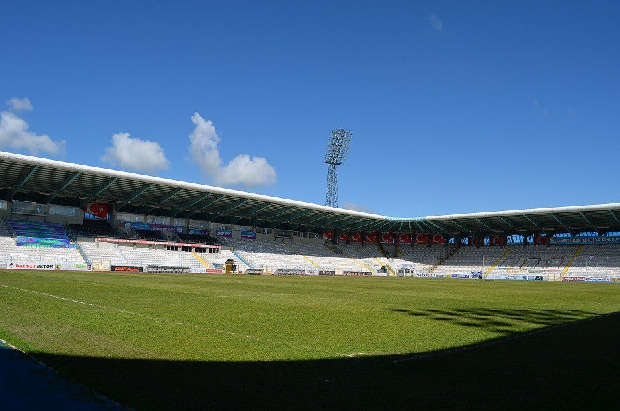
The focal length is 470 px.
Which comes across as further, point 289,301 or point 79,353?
point 289,301

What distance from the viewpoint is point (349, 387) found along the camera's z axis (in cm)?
590

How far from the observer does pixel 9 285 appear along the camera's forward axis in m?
20.2

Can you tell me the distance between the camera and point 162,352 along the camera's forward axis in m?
7.53

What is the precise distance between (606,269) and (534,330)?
67457mm

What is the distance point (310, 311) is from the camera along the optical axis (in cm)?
1441

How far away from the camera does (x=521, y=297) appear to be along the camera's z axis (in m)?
24.2

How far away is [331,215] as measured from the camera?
247 feet

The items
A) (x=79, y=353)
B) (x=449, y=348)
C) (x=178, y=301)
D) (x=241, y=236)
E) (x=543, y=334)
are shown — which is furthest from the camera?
(x=241, y=236)

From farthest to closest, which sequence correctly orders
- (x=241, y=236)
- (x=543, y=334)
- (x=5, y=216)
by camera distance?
1. (x=241, y=236)
2. (x=5, y=216)
3. (x=543, y=334)

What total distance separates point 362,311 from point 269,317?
11.7ft

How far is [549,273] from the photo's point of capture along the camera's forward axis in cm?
6938

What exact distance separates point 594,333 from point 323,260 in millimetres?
66994

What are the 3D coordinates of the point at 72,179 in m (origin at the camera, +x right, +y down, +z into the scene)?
(-24.71, -2.69, 48.56)

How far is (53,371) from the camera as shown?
6.28 metres

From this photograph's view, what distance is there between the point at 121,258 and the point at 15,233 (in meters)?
11.1

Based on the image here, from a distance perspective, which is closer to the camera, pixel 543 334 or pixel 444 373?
pixel 444 373

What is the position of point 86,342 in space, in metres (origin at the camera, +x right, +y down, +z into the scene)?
(-3.88, 2.39, 8.11)

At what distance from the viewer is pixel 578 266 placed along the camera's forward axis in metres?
70.6

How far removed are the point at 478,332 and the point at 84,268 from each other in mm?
47021

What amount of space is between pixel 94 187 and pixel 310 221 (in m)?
34.8

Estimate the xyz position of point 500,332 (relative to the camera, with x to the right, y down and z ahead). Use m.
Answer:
(4.48, 3.00, 10.98)

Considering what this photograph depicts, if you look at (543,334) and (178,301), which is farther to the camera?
(178,301)
